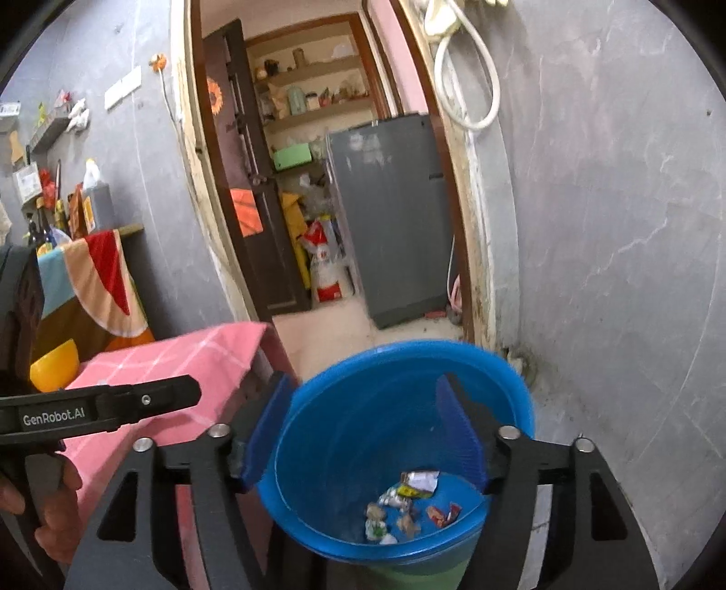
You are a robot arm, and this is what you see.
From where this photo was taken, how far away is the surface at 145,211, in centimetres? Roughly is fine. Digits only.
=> 60
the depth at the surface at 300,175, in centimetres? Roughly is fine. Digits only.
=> 157
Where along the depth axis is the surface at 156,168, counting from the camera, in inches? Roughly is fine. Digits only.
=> 22
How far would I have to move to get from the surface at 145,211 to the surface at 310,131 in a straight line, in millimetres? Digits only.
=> 1438
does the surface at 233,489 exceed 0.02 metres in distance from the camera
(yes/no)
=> yes
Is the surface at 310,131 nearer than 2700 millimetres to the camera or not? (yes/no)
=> yes
